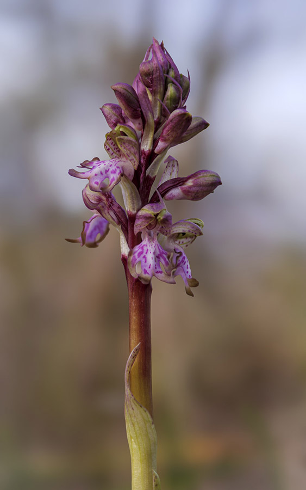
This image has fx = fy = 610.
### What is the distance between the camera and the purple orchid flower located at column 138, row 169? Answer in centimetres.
22.2 cm.

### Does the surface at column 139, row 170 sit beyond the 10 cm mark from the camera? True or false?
True.

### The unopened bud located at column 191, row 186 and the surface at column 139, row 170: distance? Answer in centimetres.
2.0 cm.

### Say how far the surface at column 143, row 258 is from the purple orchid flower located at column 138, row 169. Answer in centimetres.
3.4 cm.

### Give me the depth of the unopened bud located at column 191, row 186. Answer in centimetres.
21.9 cm.

